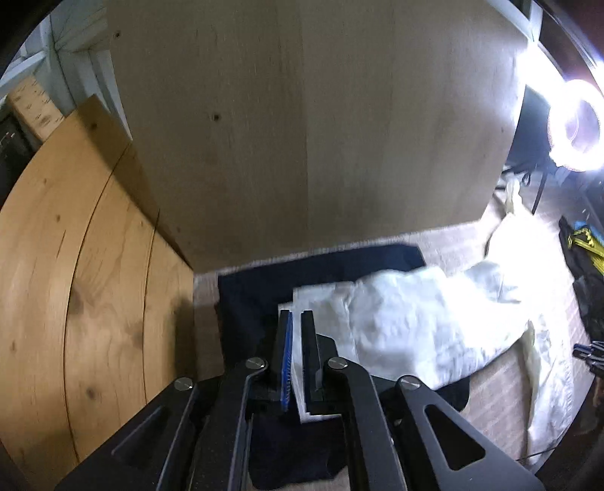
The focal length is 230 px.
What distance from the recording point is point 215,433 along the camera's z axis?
45 millimetres

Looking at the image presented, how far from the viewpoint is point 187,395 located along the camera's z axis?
59 millimetres

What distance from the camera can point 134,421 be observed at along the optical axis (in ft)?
0.14

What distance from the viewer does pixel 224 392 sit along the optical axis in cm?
6.1

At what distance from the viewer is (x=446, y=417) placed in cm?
4.7
